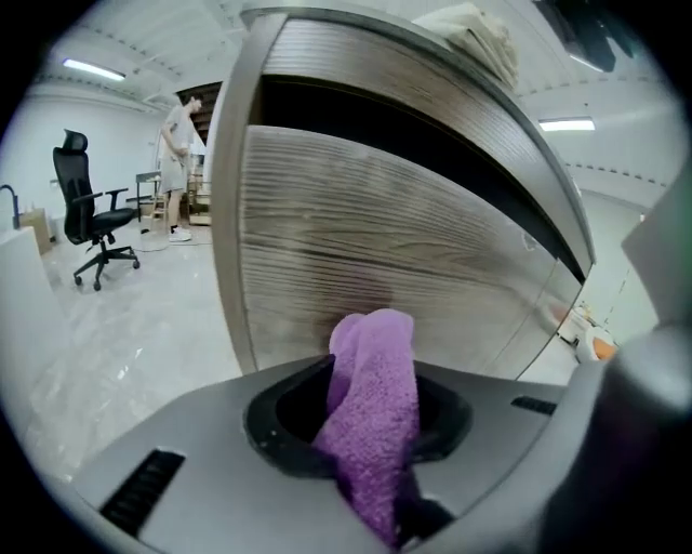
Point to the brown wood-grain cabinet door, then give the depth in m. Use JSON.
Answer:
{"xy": [378, 249], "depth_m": 0.109}

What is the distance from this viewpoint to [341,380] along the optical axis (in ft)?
0.281

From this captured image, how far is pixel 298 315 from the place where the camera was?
11.0 centimetres

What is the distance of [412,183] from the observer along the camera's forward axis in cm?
9.8

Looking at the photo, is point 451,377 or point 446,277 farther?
point 446,277

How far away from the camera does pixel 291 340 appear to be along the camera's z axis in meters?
0.129

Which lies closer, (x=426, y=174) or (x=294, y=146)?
(x=294, y=146)

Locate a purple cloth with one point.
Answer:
[373, 407]

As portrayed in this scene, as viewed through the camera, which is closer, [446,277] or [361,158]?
[361,158]

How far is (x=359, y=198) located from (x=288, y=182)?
0.038 meters

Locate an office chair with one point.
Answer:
[92, 206]

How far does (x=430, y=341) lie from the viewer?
146 mm

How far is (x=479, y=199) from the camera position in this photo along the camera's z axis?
106 millimetres

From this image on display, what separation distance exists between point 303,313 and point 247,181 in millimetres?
93

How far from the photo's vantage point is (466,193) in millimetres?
101

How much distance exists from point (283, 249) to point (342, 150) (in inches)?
2.33

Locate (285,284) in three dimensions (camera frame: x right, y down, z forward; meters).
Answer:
(-0.039, 0.004, 0.097)

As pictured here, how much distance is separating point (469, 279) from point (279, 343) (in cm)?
17.3

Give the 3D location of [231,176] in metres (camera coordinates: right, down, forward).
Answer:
(-0.072, -0.062, 0.079)

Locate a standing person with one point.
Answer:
(176, 152)

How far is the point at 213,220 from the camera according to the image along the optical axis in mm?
85
